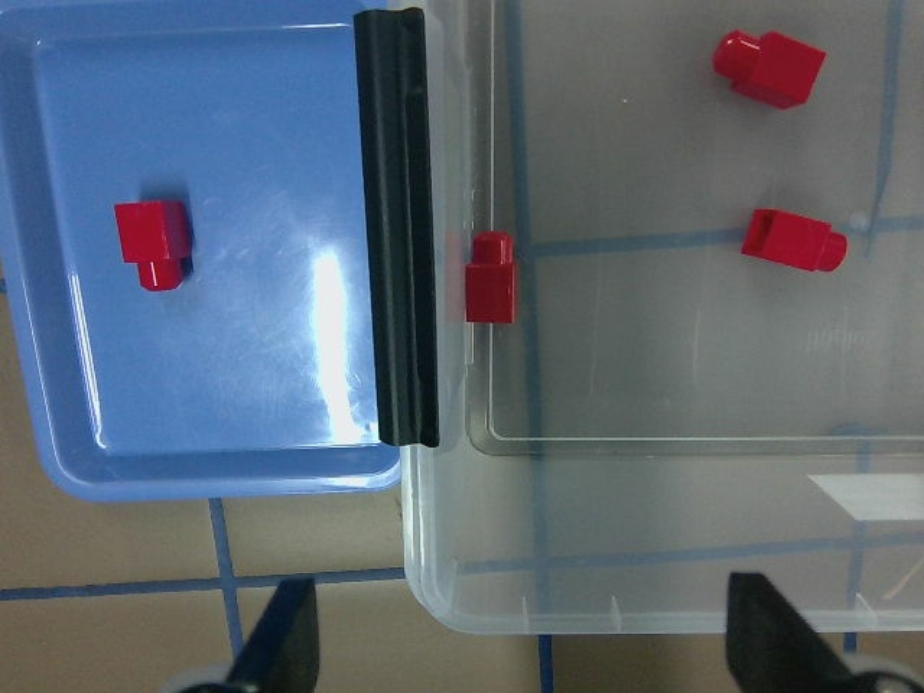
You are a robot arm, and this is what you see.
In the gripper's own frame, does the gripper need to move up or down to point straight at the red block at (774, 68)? Up.
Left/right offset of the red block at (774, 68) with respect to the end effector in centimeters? 17.2 centimetres to the right.
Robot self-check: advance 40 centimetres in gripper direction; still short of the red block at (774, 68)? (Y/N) N.
